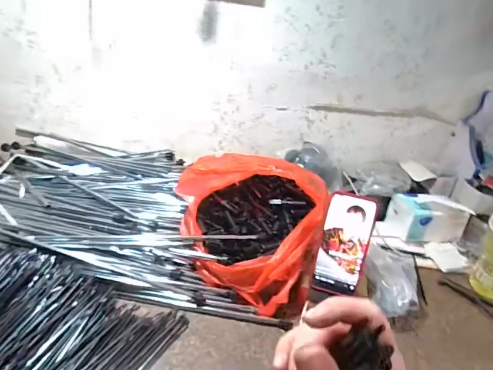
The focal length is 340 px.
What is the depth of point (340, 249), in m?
0.547
